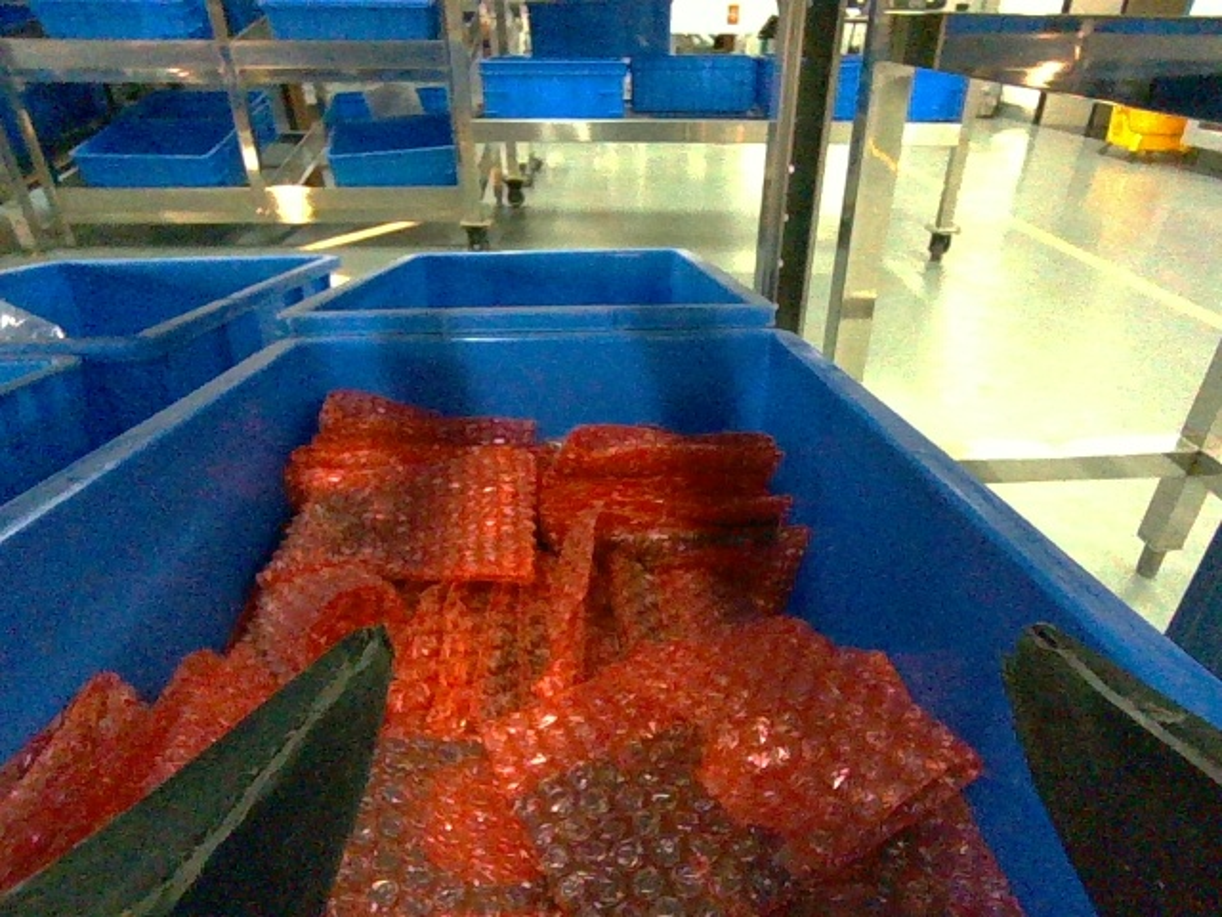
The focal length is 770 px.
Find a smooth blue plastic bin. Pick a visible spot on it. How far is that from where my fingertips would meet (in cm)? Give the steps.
Where the fingertips would meet: at (691, 649), depth ≈ 10.1 cm
Smooth blue plastic bin: at (652, 287), depth ≈ 97.9 cm
Ahead = object depth - fingertip depth = 97.9 - 10.1 = 87.8 cm
Right of the fingertips ≈ 2.7 cm
Down from the fingertips ≈ -26.4 cm
Distance = sqrt(ahead^2 + right^2 + down^2) = sqrt(87.8^2 + 2.7^2 + (-26.4)^2) = 91.7 cm
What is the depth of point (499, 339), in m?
0.522
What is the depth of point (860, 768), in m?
0.244
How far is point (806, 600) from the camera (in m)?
0.437
